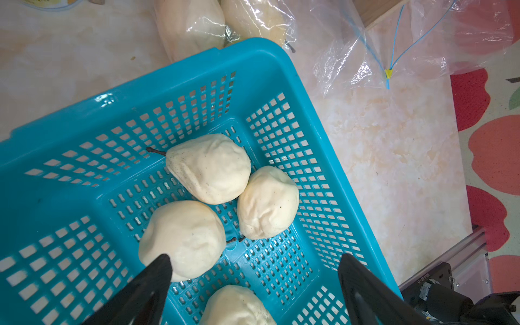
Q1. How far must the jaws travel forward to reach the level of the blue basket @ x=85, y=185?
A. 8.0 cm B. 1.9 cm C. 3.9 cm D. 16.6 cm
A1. A

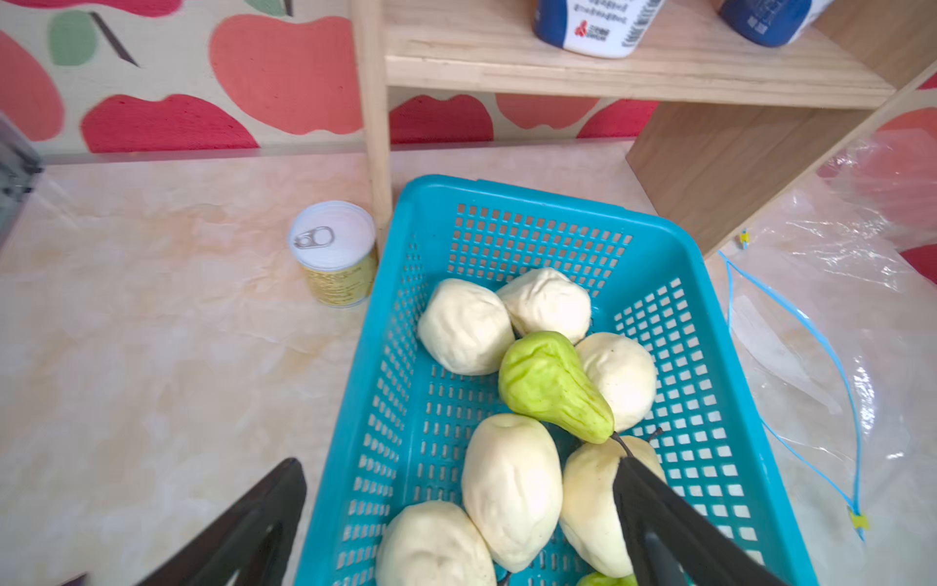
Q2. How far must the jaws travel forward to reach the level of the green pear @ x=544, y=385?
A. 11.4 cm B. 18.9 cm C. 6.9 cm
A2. A

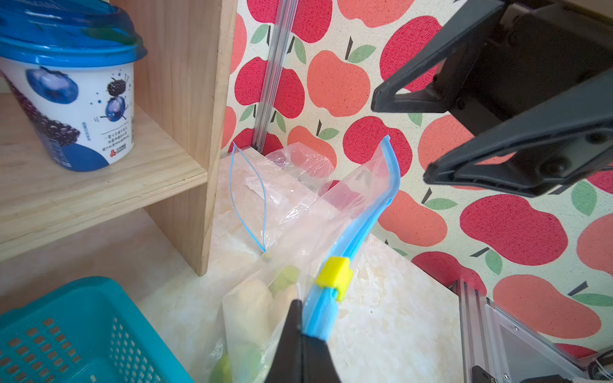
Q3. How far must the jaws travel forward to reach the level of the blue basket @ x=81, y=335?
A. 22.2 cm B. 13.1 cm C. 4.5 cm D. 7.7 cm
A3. D

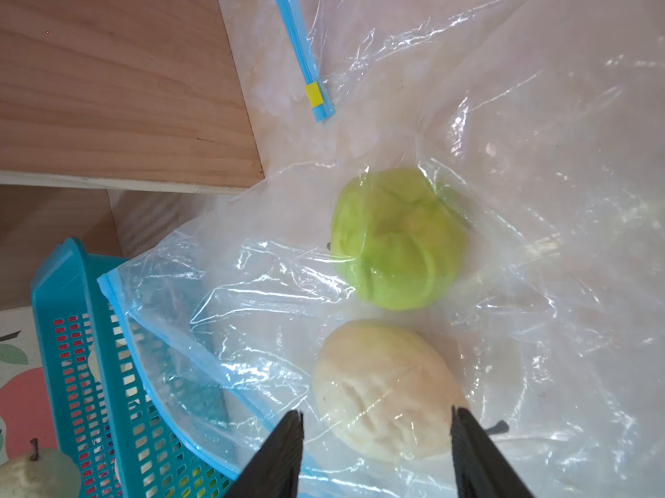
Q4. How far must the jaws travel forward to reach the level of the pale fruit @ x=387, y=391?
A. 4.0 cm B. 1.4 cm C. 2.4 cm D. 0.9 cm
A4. A

